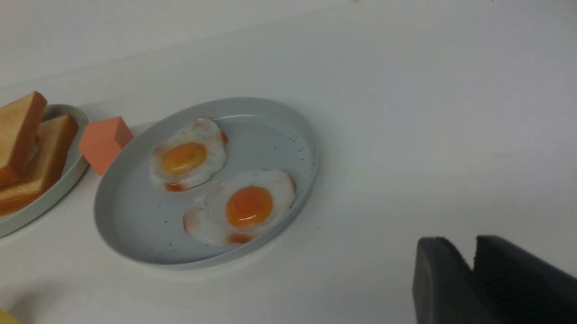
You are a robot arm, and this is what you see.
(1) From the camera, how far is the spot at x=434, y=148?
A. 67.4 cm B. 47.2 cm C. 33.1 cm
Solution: C
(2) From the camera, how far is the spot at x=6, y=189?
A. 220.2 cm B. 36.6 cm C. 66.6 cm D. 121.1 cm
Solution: B
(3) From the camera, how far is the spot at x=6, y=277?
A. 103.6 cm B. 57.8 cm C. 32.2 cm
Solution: C
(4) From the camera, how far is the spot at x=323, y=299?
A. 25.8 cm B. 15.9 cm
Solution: A
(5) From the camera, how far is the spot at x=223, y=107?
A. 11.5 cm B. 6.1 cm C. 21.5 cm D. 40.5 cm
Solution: D
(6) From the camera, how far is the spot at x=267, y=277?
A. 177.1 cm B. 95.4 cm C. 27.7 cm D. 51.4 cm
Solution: C
